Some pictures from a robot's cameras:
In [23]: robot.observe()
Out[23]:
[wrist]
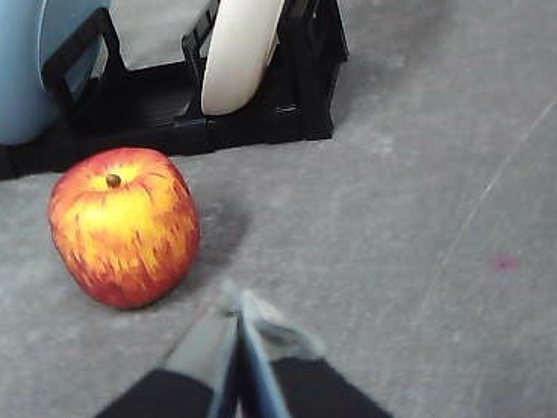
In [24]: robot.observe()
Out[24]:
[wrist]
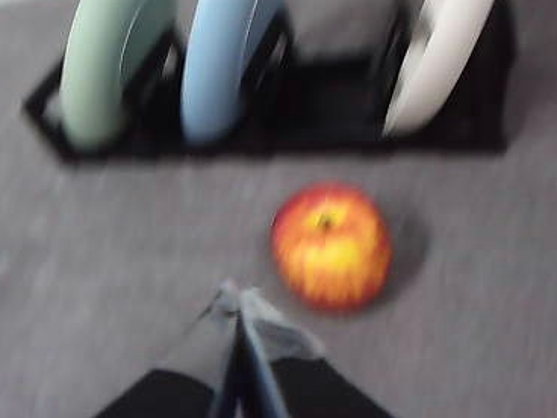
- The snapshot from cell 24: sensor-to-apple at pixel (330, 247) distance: 14.9 in
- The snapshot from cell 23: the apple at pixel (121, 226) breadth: 2.6 in
